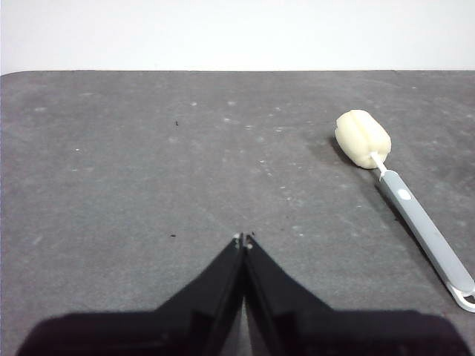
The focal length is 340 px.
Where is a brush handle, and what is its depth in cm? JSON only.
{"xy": [447, 265], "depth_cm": 27.3}
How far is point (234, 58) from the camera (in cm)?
72.1
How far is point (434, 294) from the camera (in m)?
0.257
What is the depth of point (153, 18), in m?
0.658
